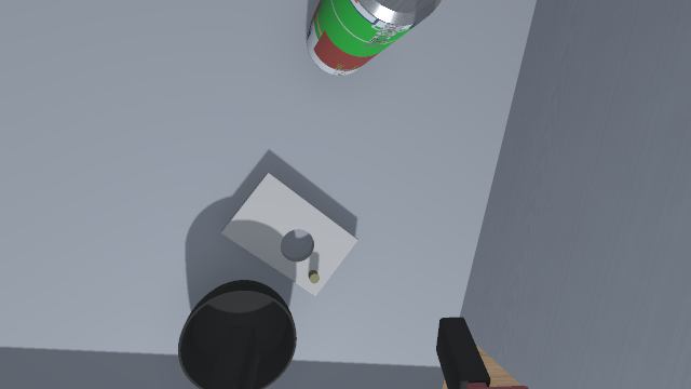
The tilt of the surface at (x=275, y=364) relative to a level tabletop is 84°.
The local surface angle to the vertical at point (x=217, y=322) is 90°.
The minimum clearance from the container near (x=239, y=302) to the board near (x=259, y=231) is 0.6 inches.
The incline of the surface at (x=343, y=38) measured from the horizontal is 90°.
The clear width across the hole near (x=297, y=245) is 1.1 inches.
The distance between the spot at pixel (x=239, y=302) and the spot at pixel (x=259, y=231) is 2.5 inches.
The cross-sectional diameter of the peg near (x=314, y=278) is 0.3 inches.
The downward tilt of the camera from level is 74°.
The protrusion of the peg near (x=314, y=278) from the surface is 0.4 inches.
